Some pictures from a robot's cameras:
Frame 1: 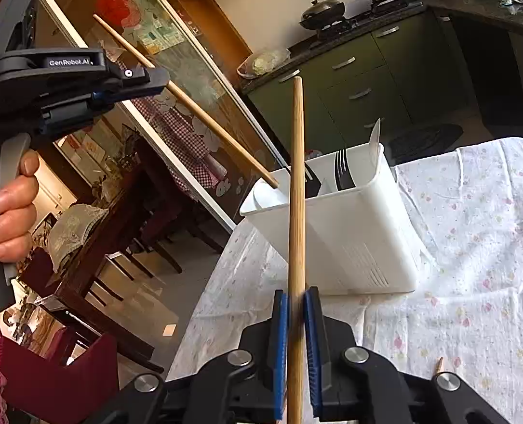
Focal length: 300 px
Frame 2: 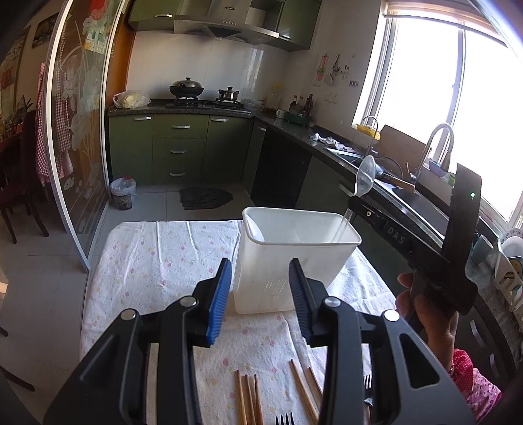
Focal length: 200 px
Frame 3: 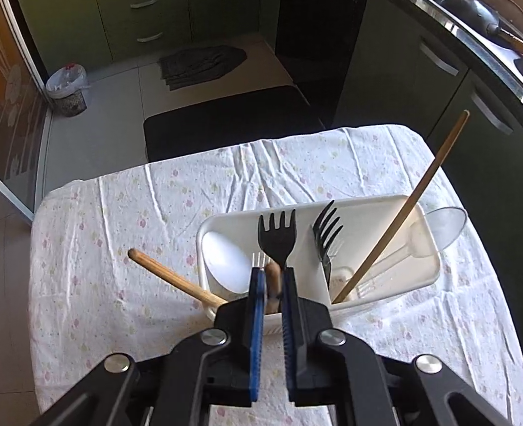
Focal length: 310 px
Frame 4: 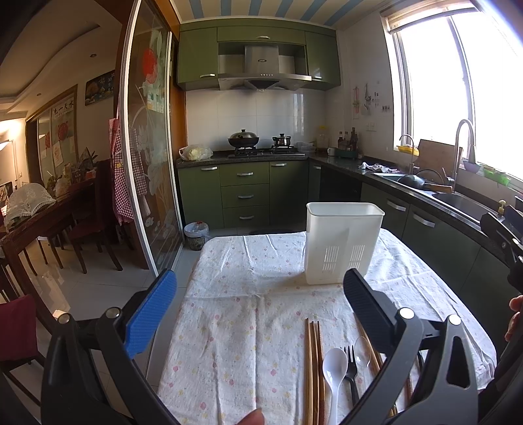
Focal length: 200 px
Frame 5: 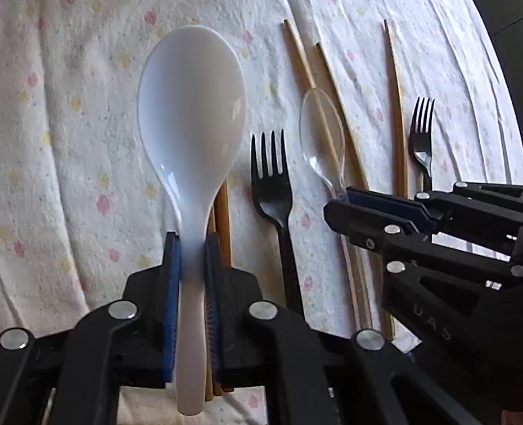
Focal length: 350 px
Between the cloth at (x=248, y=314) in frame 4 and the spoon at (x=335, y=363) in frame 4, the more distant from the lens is the cloth.
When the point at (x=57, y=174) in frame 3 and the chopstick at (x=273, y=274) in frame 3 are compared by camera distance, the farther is the point at (x=57, y=174) in frame 3.
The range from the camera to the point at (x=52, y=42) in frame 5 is 0.17 m.
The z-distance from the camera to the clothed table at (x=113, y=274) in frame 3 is 0.32 m.
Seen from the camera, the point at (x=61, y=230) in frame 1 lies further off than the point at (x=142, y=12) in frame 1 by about 0.52 m.
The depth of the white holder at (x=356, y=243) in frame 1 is 0.26 m.
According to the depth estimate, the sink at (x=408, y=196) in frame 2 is 0.83 m from the camera.
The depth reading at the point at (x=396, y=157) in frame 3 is 0.41 m.
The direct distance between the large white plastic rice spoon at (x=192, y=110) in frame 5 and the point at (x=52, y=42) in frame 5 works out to 0.14 m.
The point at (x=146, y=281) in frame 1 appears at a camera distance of 2.63 m.
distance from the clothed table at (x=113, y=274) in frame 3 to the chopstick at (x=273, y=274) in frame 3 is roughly 0.26 m
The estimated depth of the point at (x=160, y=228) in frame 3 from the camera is 0.35 m.
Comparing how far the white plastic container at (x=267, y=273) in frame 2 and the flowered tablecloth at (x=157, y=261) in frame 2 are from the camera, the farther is the flowered tablecloth.
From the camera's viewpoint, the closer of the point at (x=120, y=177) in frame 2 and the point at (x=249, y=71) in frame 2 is the point at (x=120, y=177) in frame 2.
